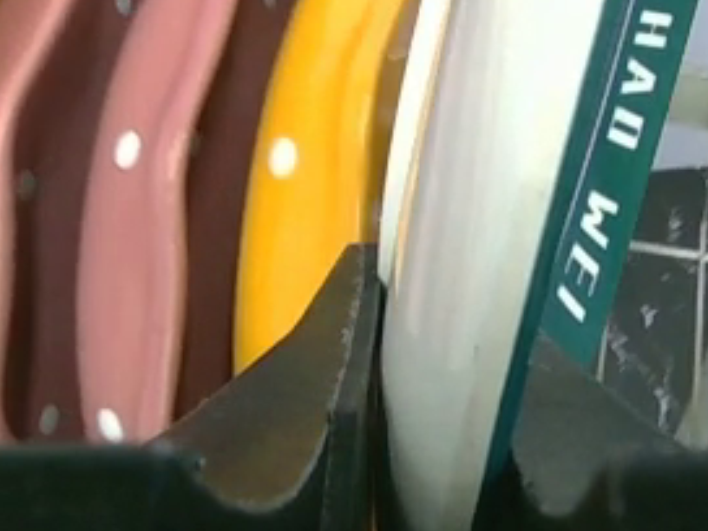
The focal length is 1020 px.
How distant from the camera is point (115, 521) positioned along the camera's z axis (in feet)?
0.114

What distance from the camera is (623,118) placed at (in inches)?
9.20

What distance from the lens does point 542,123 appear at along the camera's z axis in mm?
77

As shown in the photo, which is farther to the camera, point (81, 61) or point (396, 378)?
point (81, 61)

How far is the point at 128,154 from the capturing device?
176mm

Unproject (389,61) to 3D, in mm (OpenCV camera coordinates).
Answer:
(6, -34, 168)

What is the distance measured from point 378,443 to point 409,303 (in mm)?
15

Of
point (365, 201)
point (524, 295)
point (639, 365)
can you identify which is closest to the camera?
point (524, 295)

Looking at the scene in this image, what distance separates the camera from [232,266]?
0.180 metres

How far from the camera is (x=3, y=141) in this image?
0.588 feet

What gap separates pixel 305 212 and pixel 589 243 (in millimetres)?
84

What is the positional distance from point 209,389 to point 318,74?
0.057 metres

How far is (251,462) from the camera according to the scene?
0.250 feet

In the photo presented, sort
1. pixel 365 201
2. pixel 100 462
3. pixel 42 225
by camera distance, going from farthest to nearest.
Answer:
pixel 42 225
pixel 365 201
pixel 100 462

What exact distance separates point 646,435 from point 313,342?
0.037 m

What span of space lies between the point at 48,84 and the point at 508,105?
12.7cm

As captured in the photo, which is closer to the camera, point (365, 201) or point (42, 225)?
point (365, 201)

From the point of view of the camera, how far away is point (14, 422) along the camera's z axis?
0.191m

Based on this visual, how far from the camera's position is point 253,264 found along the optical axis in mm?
175

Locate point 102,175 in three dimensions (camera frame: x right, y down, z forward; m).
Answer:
(-0.043, -0.016, 0.181)

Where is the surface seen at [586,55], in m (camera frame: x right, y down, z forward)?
(0.018, -0.016, 0.075)

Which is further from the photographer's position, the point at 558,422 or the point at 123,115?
the point at 123,115

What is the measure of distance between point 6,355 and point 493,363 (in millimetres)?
125
